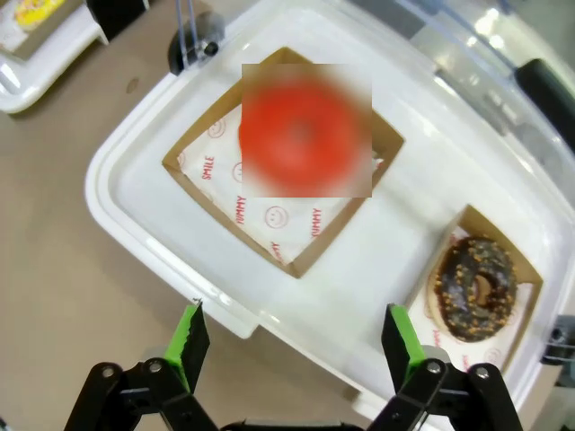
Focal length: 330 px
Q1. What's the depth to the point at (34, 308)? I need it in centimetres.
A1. 21.7 cm

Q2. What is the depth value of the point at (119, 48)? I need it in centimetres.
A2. 26.3 cm

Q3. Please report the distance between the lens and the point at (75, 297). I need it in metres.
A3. 0.225 m

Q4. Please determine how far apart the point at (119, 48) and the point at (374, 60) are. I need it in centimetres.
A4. 25.7 cm

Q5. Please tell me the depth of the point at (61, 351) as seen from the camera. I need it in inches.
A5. 8.5 in

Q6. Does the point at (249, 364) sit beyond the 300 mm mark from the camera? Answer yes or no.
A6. no

